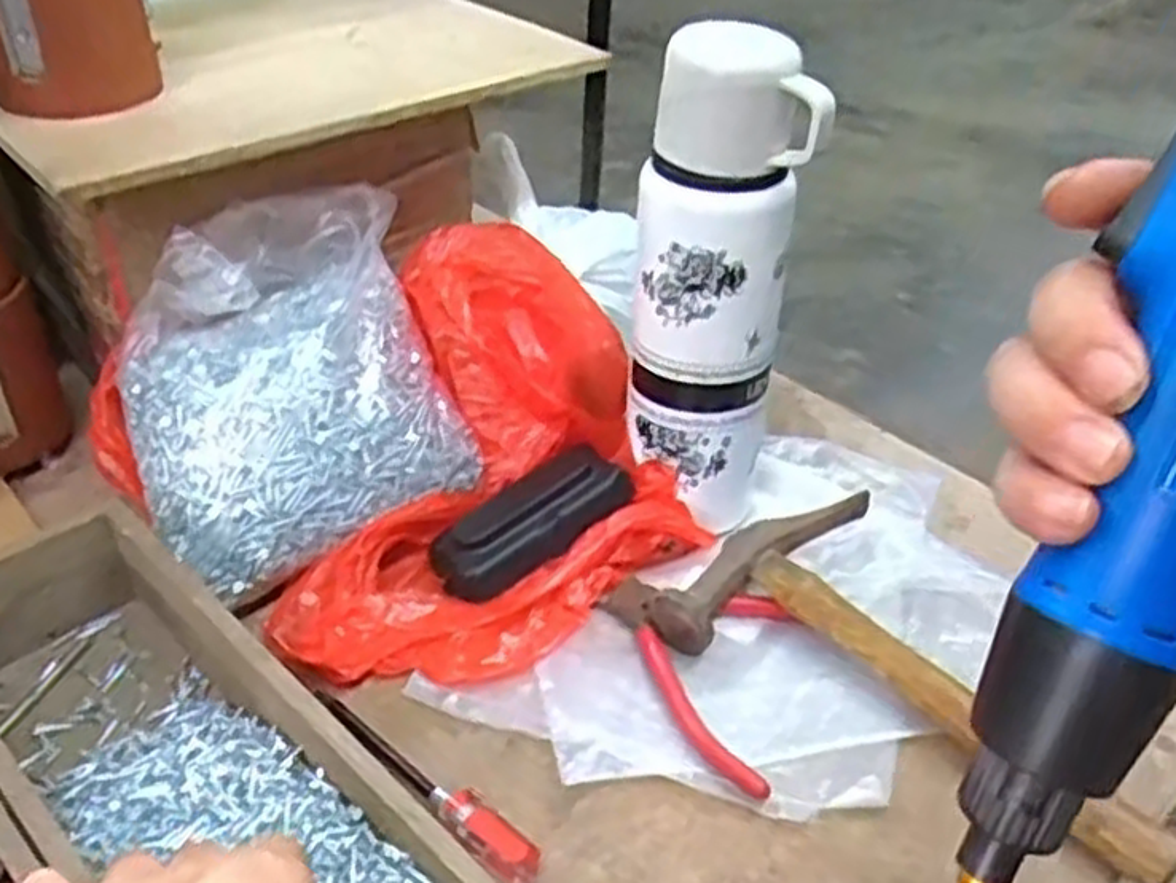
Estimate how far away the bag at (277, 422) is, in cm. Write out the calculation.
Endpoints: (221, 210), (330, 547)
True size ~ 18.2 cm
Apparent size = sqrt((330 - 221)**2 + (547 - 210)**2) = 354 px
Focal length ~ 1050 px
Distance = focal length * true size / apparent size = 1050 * 18.2 / 354 = 54.0 cm
